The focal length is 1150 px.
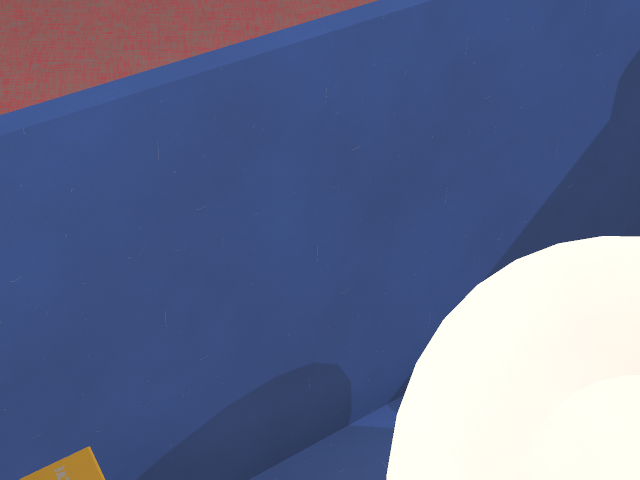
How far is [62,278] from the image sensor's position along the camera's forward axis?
1.301 ft

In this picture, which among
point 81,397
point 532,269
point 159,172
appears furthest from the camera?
point 532,269

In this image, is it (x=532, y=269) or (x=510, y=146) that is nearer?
(x=532, y=269)

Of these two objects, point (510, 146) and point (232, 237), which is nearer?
point (232, 237)

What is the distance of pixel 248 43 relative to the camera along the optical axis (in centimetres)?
40.9

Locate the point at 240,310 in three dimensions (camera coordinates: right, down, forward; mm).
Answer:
(-32, 28, 466)

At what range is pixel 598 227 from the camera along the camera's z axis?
2.038ft

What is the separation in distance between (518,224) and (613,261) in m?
0.084

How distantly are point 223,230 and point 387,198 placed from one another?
86mm

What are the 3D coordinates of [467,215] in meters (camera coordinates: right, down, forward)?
(0.068, -0.011, 0.535)

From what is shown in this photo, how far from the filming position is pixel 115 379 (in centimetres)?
43.9

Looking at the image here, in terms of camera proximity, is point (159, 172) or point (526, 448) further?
point (526, 448)

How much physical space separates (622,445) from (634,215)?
8.13 inches

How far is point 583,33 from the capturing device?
52.1cm

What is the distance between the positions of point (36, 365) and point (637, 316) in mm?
250

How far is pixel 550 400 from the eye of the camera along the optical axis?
0.465 meters

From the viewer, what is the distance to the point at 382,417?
566 millimetres

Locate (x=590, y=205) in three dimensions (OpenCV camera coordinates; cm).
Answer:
(14.2, -1.8, 60.4)

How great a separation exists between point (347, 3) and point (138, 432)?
2.065m

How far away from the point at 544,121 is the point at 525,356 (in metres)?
0.127

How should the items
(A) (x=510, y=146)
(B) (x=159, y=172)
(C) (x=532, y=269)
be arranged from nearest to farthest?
1. (B) (x=159, y=172)
2. (C) (x=532, y=269)
3. (A) (x=510, y=146)

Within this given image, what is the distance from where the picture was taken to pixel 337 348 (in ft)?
1.714

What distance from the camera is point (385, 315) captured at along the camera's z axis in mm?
534
